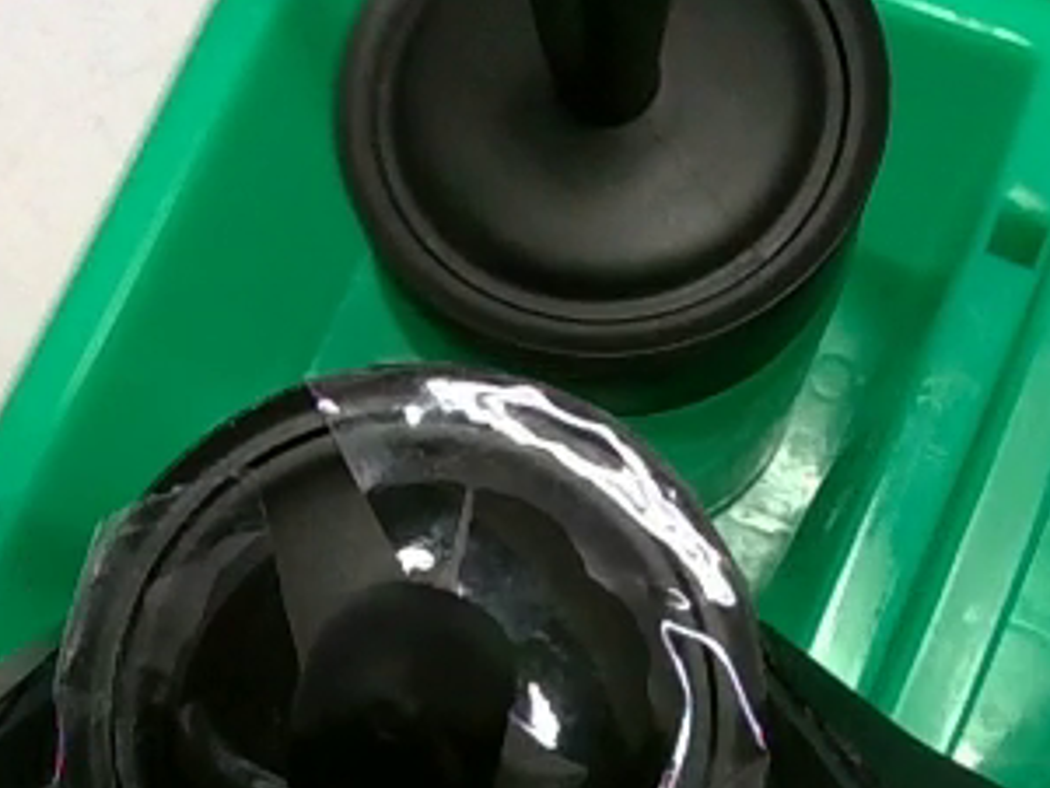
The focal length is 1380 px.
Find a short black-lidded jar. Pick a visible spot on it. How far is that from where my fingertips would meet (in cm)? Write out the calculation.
Where the fingertips would meet: pixel (422, 653), depth ≈ 14.9 cm
Short black-lidded jar: pixel (414, 761), depth ≈ 9.3 cm
Ahead = object depth - fingertip depth = 9.3 - 14.9 = -5.6 cm
Right of the fingertips ≈ 0.2 cm
Down from the fingertips ≈ 0.1 cm
Distance = √(ahead² + right² + down²) = √((-5.6)² + 0.2² + 0.1²) = 5.6 cm
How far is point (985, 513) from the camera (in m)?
0.17
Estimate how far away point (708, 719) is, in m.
0.11
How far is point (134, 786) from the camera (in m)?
0.11
